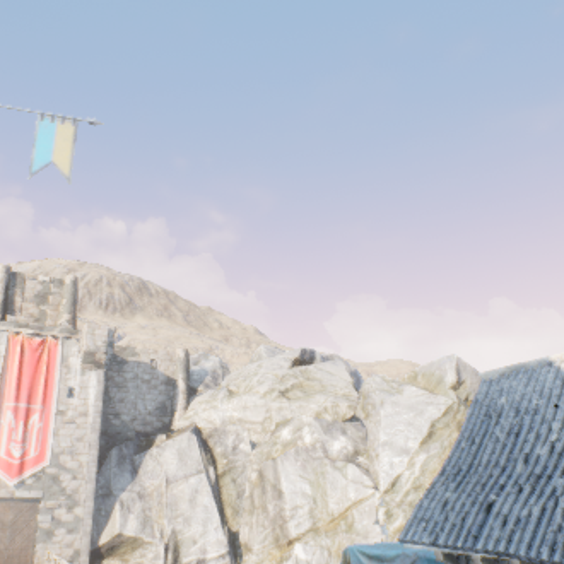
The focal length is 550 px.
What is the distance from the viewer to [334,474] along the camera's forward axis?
31466mm

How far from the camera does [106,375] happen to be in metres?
37.9

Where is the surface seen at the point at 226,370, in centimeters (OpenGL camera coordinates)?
(-451, -722, -4346)

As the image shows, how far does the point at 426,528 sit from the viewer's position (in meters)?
8.68

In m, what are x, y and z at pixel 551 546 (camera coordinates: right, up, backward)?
(3.33, -3.30, -6.77)

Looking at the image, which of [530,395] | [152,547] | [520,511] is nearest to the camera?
[520,511]

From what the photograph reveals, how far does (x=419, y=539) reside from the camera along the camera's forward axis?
8.59m

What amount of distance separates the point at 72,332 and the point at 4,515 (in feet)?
37.2

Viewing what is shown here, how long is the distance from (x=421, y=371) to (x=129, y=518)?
2092 centimetres

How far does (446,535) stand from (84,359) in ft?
99.3

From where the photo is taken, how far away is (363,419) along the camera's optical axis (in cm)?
3536

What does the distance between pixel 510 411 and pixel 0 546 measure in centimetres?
3039

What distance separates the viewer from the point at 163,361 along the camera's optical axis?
40.2 m

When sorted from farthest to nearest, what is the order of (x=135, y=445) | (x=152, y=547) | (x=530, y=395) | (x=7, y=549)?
(x=135, y=445)
(x=152, y=547)
(x=7, y=549)
(x=530, y=395)

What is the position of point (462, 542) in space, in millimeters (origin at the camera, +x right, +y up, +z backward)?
(2603, -3805, -7870)

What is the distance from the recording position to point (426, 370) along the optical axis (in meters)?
36.4

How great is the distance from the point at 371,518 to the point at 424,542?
72.4ft

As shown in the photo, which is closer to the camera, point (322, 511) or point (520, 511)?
point (520, 511)

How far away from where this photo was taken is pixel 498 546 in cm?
740

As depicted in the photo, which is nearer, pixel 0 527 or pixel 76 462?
pixel 0 527

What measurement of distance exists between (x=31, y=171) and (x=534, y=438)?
825 centimetres

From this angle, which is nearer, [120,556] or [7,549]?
[7,549]

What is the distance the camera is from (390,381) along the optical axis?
36.8 m
